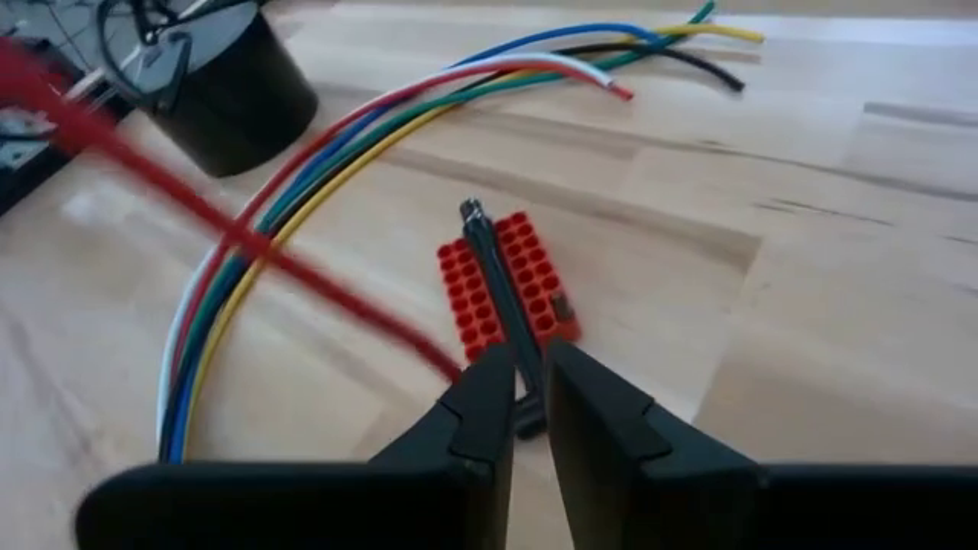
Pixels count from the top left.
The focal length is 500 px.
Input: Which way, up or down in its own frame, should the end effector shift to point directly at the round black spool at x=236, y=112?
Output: up
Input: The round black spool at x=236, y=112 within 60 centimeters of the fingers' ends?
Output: yes
